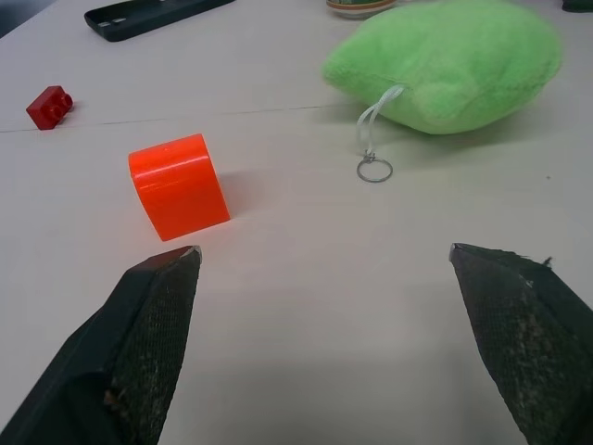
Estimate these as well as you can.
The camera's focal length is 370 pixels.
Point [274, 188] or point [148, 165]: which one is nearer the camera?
Point [148, 165].

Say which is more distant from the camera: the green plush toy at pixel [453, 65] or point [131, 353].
The green plush toy at pixel [453, 65].

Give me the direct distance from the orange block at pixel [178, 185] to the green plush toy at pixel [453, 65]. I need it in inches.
Roughly 5.1in.

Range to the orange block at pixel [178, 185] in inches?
Roughly 6.1in.

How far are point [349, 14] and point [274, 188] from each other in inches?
Roughly 9.2in.

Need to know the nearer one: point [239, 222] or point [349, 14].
Point [239, 222].

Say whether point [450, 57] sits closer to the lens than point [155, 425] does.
No.

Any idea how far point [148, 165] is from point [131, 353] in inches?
Roughly 4.3in.

